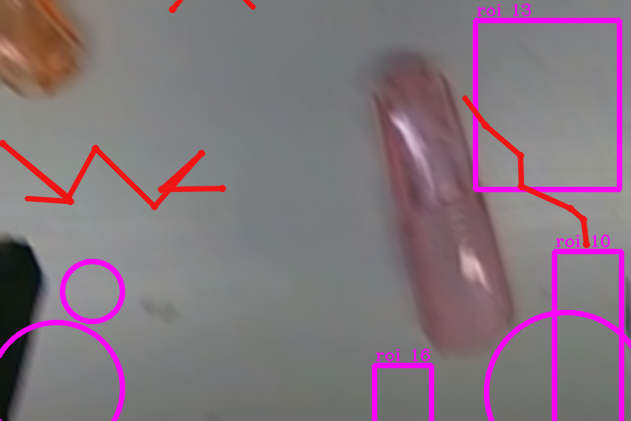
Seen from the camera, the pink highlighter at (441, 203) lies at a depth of thirty centimetres.
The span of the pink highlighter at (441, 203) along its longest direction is nine centimetres.
